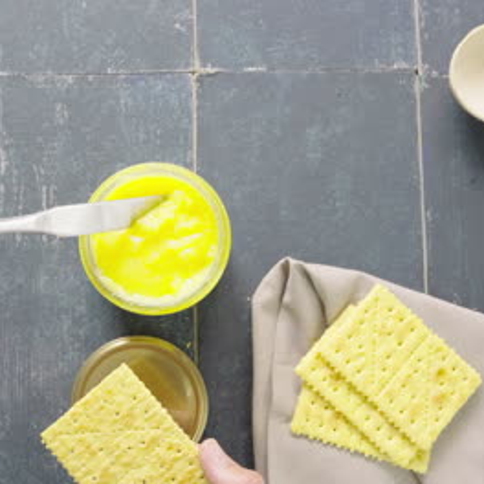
The glass jar of ghee appears at a camera distance of 75.2 cm.
Based on the photo, the length of the metal jar lid is estimated at 7.7 cm.
Edge to edge, the glass jar of ghee spans 9.1 cm.
Relative to the camera, the square cracker seen at 114,409 sits at a depth of 75.3 cm.
